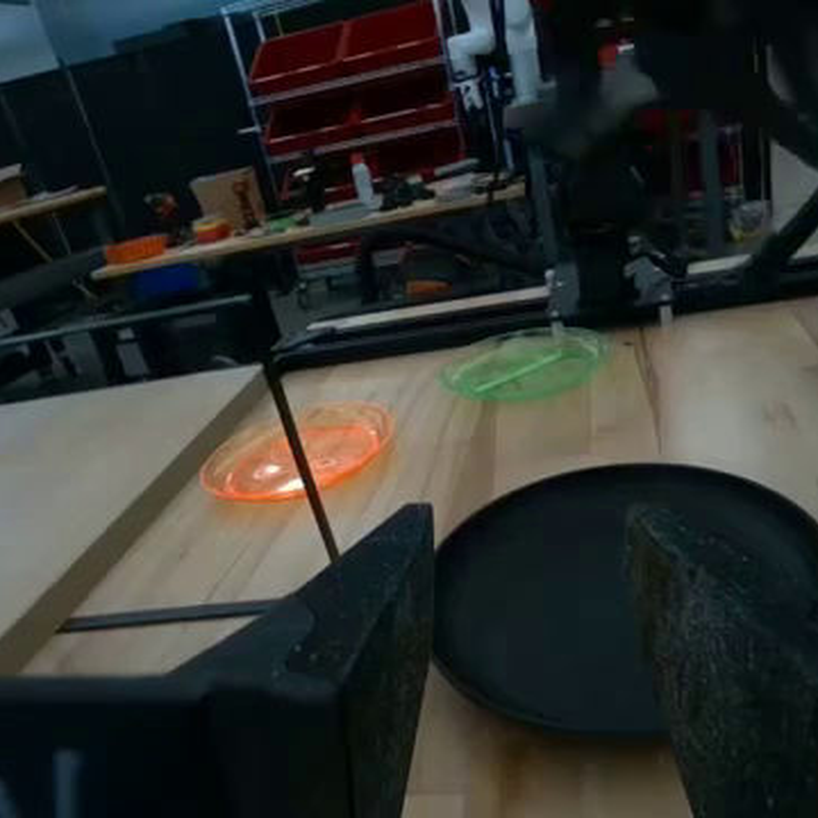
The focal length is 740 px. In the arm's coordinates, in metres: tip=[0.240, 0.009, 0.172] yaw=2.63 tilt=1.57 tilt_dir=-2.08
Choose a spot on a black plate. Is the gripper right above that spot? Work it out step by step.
Black plate: at (539, 655)
Spot straight below the gripper: below the picture
Gap right in the picture ≈ -0.010 m
Gap up in the picture ≈ 0.183 m
Picture right, in the arm's axes = (cos(yaw), sin(yaw)) = (cos(2.63), sin(2.63)) = (-0.872, 0.490)
Picture up, in the arm's axes = (-sin(yaw), cos(yaw)) = (-0.490, -0.872)
Move = gap right * picture right + gap up * picture up = -0.010 * (-0.872, 0.490) + 0.183 * (-0.490, -0.872) = (-0.081, -0.164) m
New position = tip + move = (0.240, 0.009) + (-0.081, -0.164) = (0.159, -0.155) m
Length of the move = sqrt((-0.081)^2 + (-0.164)^2) = 0.183 m
Lined up (within 0.02 m)? 0.183 >= 0.02, so no
